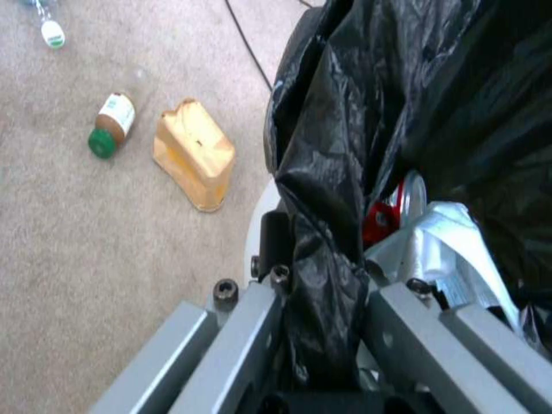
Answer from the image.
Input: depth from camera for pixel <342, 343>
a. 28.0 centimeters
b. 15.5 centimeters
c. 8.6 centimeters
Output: c
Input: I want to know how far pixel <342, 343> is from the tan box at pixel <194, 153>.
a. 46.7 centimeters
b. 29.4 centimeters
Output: a
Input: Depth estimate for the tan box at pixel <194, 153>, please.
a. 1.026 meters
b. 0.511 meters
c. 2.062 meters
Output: b
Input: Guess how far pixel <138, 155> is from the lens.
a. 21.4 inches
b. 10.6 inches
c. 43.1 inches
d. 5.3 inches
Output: a
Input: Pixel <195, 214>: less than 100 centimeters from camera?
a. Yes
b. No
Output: a
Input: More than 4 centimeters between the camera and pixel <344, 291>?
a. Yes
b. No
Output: a
